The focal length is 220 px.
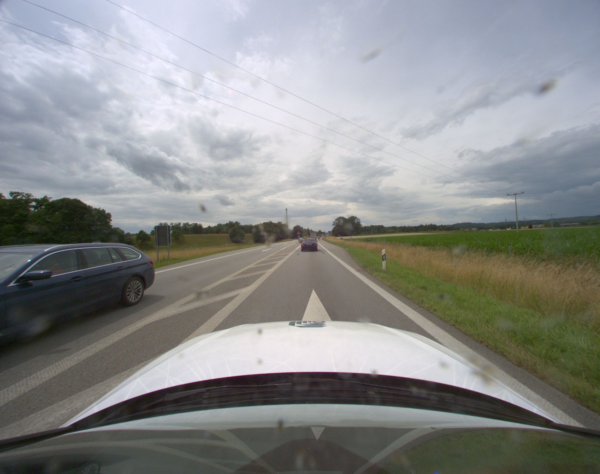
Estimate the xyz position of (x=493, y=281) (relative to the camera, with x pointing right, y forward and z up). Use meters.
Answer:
(5.23, 6.21, -1.24)

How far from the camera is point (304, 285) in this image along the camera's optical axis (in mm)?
7018

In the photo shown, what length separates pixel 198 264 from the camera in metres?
13.8

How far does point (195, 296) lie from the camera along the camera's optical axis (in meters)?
5.83

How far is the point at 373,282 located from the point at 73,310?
7.14 m

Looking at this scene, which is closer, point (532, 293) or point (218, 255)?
point (532, 293)

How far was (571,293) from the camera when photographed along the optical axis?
4227mm

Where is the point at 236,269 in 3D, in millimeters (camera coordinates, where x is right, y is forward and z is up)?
(-3344, 11059, -1643)

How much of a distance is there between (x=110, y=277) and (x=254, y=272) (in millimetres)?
5508

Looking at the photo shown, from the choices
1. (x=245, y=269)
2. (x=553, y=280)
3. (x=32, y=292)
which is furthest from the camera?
(x=245, y=269)

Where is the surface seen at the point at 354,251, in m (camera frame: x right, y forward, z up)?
(4.73, 21.08, -1.44)

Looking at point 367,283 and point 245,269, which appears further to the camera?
point 245,269

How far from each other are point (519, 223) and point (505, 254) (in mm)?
66937

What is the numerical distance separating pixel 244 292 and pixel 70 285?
346cm

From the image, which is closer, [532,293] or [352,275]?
[532,293]

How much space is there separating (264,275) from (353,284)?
3.77m

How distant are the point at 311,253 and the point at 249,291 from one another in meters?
14.9

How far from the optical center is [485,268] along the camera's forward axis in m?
6.87

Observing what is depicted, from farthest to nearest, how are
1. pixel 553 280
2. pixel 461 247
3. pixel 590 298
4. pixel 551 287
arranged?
1. pixel 461 247
2. pixel 553 280
3. pixel 551 287
4. pixel 590 298

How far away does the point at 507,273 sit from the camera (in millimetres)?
5963

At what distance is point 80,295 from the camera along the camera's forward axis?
159 inches

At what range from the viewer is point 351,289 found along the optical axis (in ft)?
20.7

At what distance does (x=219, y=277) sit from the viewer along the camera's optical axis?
29.0 ft
